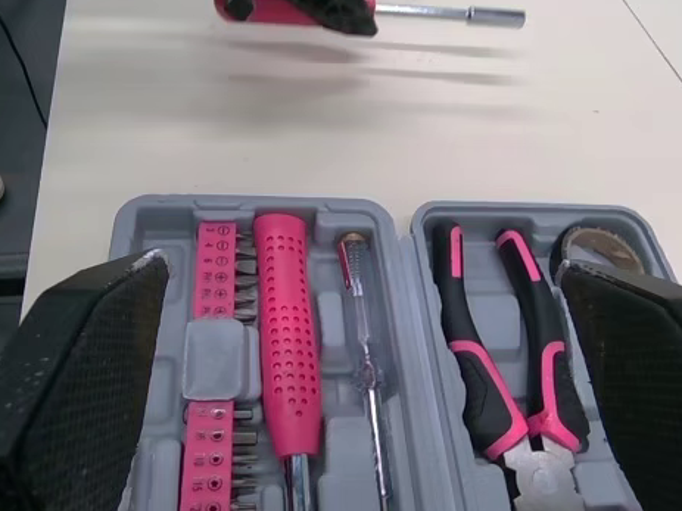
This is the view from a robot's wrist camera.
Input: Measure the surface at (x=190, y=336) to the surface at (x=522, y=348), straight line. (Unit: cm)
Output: 13.6 cm
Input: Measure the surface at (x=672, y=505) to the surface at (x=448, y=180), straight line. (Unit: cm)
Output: 23.7 cm
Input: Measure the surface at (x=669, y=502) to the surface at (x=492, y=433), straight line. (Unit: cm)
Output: 14.3 cm
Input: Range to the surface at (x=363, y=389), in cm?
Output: 22.2 cm
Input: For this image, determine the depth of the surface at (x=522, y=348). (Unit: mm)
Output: 246 mm
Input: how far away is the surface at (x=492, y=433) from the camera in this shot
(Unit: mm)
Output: 212 mm
